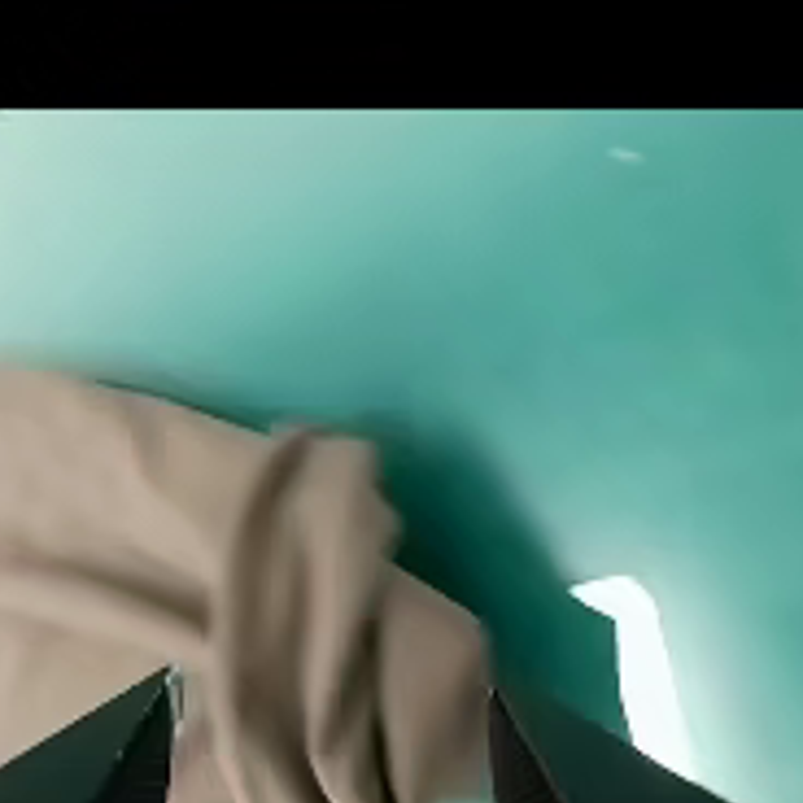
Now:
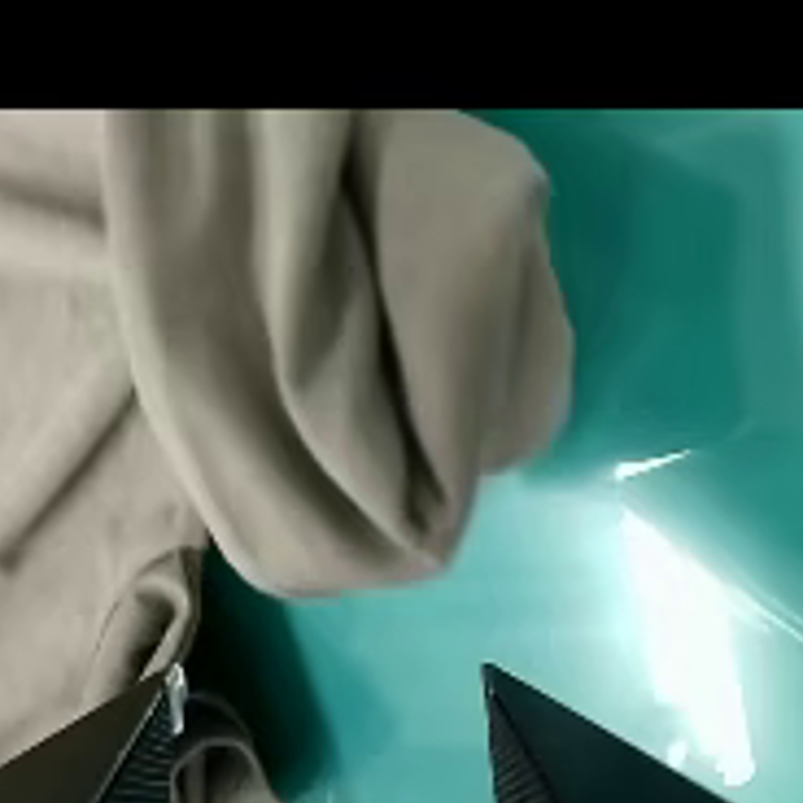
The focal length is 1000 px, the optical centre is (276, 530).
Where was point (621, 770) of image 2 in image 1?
on the gripper
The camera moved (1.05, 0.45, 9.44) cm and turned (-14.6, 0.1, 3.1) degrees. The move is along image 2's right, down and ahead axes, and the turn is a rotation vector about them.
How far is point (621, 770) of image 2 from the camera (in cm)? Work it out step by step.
In image 1: it moves with the camera, so can't triangulate
Depth ≈ 14.4 cm
